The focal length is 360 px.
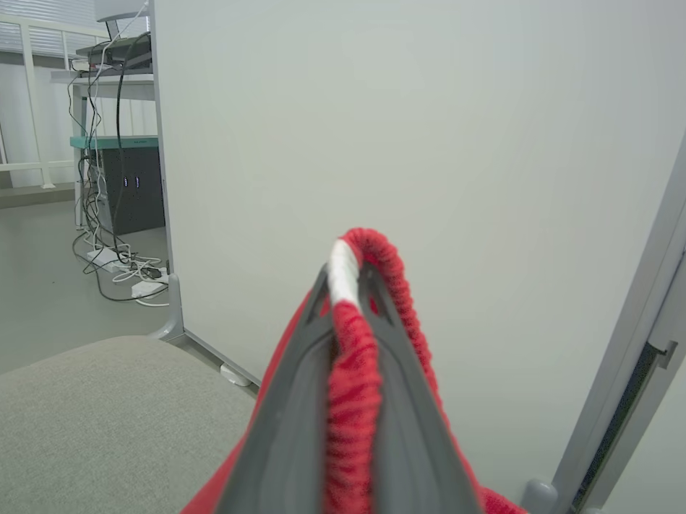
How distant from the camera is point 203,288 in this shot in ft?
2.923

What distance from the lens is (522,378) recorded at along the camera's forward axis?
0.461 meters

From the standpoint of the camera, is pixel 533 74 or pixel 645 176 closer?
pixel 645 176

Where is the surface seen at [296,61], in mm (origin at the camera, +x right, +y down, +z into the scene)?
(-77, -323, 572)

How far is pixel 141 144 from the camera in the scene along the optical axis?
1.741 meters

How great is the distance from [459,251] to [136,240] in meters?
1.829

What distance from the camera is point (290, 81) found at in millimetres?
587

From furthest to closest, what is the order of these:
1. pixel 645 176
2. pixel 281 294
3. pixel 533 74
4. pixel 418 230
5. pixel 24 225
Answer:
pixel 24 225
pixel 281 294
pixel 418 230
pixel 533 74
pixel 645 176

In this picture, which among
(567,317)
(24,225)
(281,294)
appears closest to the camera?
(567,317)

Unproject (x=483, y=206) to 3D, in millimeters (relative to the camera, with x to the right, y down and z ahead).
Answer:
(179, -66, 443)

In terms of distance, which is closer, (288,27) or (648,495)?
(648,495)

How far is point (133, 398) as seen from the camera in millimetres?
423

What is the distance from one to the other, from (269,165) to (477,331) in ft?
1.506

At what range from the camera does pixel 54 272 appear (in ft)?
4.873

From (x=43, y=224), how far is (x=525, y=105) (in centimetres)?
241.6

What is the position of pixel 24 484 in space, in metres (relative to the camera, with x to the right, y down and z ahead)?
(-0.283, 0.203, 0.304)

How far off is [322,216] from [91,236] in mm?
1803

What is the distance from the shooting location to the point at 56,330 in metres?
1.152

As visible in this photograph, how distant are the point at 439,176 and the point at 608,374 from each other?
318mm

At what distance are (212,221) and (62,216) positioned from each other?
1859 mm

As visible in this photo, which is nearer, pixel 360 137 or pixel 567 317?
pixel 567 317

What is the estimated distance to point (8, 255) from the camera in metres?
1.602

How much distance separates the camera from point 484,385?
49.5 cm
